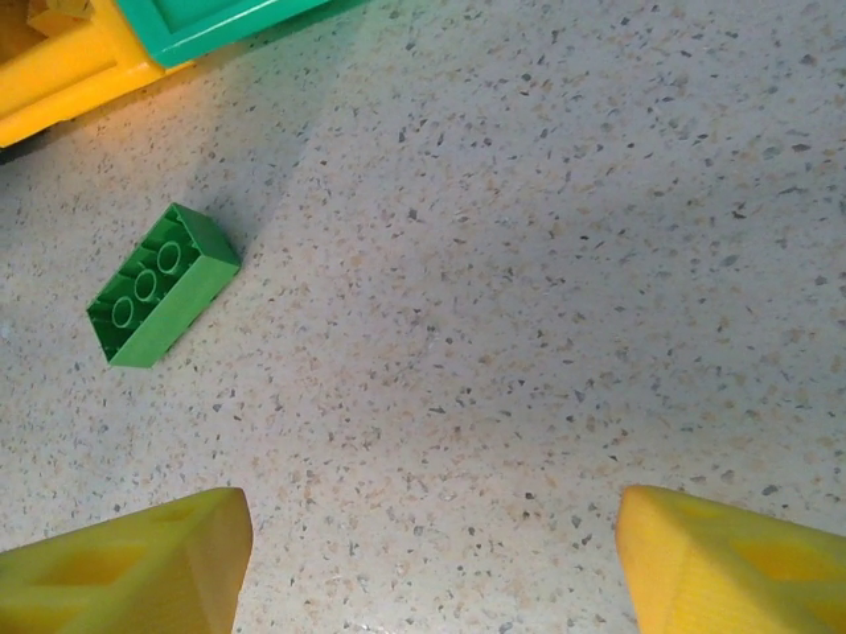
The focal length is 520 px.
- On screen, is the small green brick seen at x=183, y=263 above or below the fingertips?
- In the image, the small green brick seen at x=183, y=263 is above the fingertips.
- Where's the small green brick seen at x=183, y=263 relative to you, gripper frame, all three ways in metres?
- Move the gripper 0.096 m to the left, 0.004 m up and 0.122 m forward.
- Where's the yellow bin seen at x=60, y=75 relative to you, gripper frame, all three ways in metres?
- Move the gripper 0.163 m to the left, 0.070 m up and 0.181 m forward.
